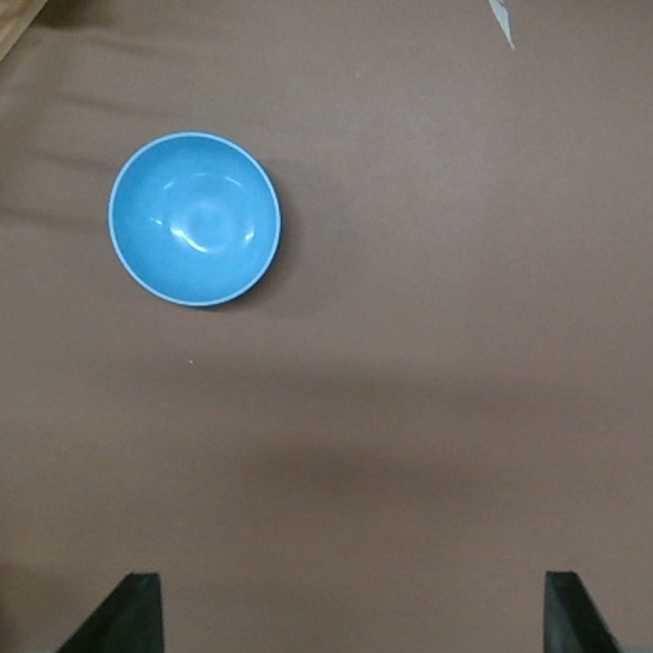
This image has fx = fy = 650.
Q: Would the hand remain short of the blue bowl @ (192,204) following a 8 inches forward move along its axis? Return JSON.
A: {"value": true}
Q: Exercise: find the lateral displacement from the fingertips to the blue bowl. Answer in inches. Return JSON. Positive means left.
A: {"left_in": 6.3}
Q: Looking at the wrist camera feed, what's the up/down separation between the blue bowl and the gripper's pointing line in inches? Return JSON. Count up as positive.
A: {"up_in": 5.6}
